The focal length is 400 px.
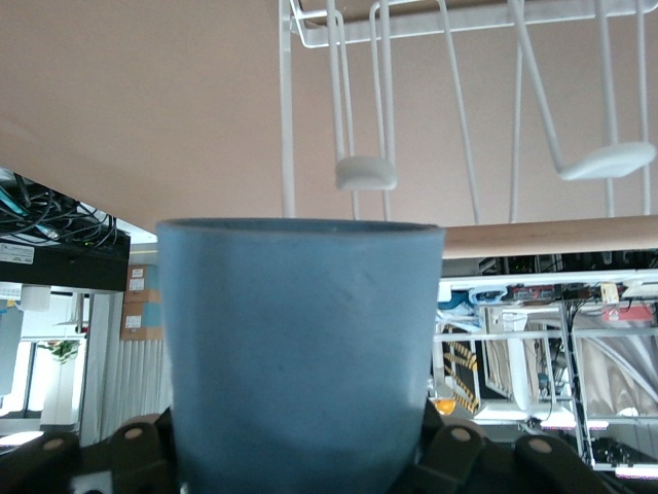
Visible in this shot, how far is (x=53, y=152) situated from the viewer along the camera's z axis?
0.442 meters

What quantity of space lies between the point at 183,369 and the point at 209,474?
2.6 centimetres

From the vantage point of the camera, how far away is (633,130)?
42.6cm

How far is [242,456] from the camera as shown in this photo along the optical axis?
0.089 meters

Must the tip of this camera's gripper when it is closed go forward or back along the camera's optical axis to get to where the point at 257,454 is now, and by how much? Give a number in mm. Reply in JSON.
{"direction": "back", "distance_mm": 76}

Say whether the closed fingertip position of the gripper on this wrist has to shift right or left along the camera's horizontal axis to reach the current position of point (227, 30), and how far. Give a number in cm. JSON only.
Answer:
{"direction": "left", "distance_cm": 6.2}

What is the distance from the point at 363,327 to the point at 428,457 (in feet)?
0.127

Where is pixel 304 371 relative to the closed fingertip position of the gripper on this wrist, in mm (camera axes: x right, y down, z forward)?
(5, -37, -80)

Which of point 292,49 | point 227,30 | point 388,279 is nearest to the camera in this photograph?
point 388,279

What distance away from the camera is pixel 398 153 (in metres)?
0.471

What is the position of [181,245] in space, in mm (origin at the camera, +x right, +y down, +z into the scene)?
(-33, -1, 86)

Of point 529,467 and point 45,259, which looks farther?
point 45,259

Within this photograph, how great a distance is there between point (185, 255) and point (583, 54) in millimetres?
353

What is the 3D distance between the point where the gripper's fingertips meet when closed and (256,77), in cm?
26.6

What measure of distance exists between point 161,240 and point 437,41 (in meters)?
0.275

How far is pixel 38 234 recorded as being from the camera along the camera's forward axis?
0.614 metres

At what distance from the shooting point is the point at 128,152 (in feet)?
1.475

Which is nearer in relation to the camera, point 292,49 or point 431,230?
point 431,230

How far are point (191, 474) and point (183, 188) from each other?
0.515 m

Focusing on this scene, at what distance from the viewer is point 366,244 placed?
80 mm

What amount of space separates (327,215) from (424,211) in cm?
16.8

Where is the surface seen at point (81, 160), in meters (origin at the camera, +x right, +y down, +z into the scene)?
(-0.292, -0.107, 0.461)

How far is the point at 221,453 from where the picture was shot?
9.1 centimetres

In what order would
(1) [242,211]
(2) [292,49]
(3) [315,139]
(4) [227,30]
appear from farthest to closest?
(1) [242,211] > (3) [315,139] > (2) [292,49] > (4) [227,30]

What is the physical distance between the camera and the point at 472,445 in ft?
0.347

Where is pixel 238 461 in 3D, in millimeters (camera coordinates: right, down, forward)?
(-21, 48, 90)

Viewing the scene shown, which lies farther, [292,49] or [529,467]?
[292,49]
